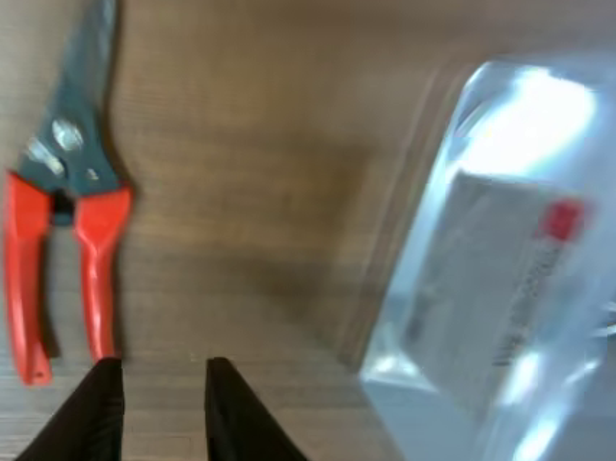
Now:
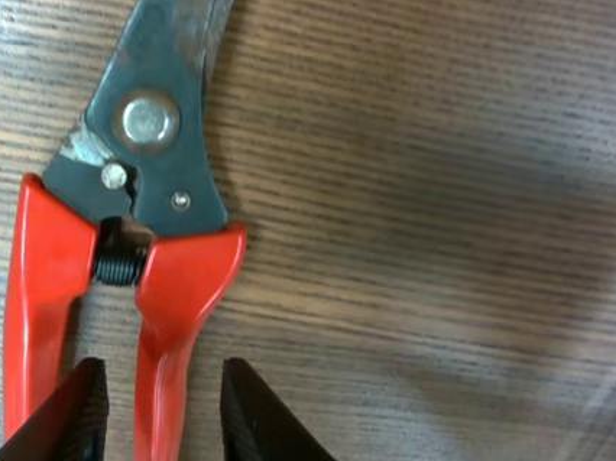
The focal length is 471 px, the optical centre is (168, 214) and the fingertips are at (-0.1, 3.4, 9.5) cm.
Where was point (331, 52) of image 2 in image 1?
[167, 88]
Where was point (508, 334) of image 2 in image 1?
[300, 240]
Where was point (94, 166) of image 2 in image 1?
[43, 161]
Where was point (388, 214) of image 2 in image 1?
[215, 174]
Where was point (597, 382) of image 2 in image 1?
[359, 266]
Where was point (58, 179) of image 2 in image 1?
[25, 170]
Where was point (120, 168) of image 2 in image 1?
[58, 162]
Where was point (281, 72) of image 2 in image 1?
[140, 101]
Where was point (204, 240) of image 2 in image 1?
[108, 194]
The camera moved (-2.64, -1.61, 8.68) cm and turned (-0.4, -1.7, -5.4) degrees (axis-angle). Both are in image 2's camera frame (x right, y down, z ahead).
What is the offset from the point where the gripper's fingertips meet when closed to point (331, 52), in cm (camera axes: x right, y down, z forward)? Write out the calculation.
In image 1: (167, 88)
Lens distortion: small
Without the rotation = (167, 88) rotated by (0.4, 1.7, 5.4) degrees = (193, 86)
Shift in x = 193 − 331 = -138 px
Pixels from centre = 193 − 168 = 25 px
Depth = (focal length × move right − pixels from centre × move ahead) ÷ shift = (471 × (-2.64) − 25 × 8.68) ÷ (-138) = (-1243.44 − 217) ÷ (-138) = -1460.44 ÷ (-138) = 10.6 cm
Right of the camera = (x − centre x) × depth ÷ focal length = (331 − 168) × 10.6 ÷ 471 = 3.7 cm
Down from the camera = (y − centre y) × depth ÷ focal length = (52 − 214) × 10.6 ÷ 471 = -3.6 cm
Offset = (right, down, depth) − fingertips = (3.7, -3.6, 10.6) − (-0.1, 3.4, 9.5) = (3.8, -7.0, 1.1) cm
Between the fingers? no
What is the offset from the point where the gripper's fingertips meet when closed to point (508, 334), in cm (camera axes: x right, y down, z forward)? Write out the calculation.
In image 1: (300, 240)
Lens distortion: small
Without the rotation = (300, 240) rotated by (0.4, 1.7, 5.4) degrees = (312, 250)
Shift in x = 312 − 508 = -196 px
Pixels from centre = 312 − 168 = 144 px
Depth = (focal length × move right − pixels from centre × move ahead) ÷ shift = (471 × (-2.64) − 144 × 8.68) ÷ (-196) = (-1243.44 − 1249.92) ÷ (-196) = -2493.36 ÷ (-196) = 12.7 cm
Right of the camera = (x − centre x) × depth ÷ focal length = (508 − 168) × 12.7 ÷ 471 = 9.2 cm
Down from the camera = (y − centre y) × depth ÷ focal length = (334 − 214) × 12.7 ÷ 471 = 3.2 cm
Offset = (right, down, depth) − fingertips = (9.2, 3.2, 12.7) − (-0.1, 3.4, 9.5) = (9.3, -0.2, 3.2) cm
Between the fingers? no
